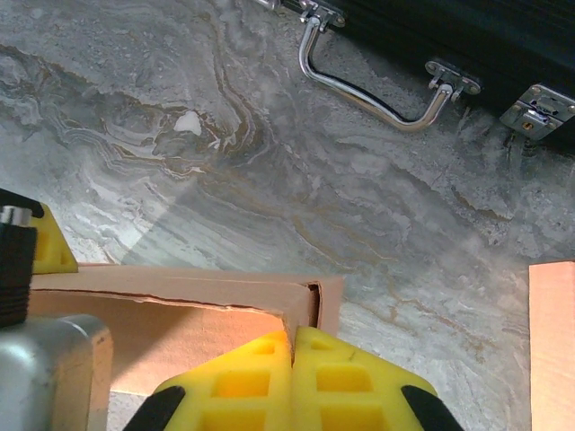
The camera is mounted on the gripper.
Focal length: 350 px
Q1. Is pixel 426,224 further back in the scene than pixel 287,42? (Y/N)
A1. N

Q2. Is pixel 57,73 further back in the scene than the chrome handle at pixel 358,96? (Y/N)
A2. Y

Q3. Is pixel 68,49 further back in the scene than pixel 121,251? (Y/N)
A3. Y

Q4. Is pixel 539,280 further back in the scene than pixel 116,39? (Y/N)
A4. N

